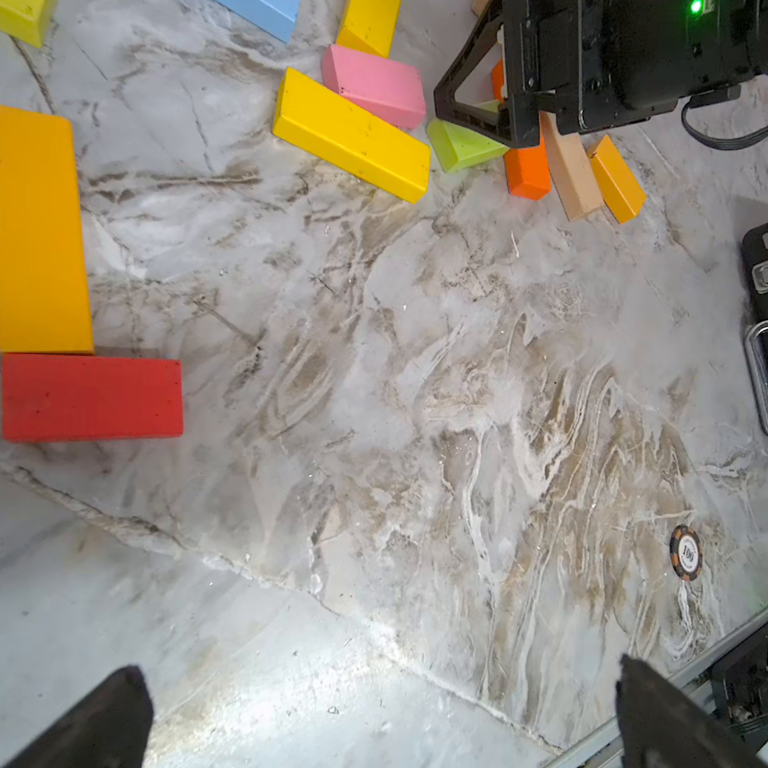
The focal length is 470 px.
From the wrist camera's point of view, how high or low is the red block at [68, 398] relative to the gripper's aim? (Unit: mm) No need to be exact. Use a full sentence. Looking through the wrist camera, the vertical separation between the gripper's forward line and the red block at [68, 398] is 14 mm up.
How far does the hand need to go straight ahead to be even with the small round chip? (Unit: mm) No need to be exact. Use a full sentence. In the gripper's forward direction, the gap from the tips to the small round chip measures 235 mm.
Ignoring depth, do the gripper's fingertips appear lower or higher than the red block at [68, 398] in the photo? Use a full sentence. The gripper's fingertips are lower in the photo.
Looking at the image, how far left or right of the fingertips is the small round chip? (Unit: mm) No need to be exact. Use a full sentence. The off-center distance of the small round chip from the gripper centerline is 248 mm right.
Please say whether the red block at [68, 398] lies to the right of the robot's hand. No
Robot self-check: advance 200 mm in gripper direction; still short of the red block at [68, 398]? No
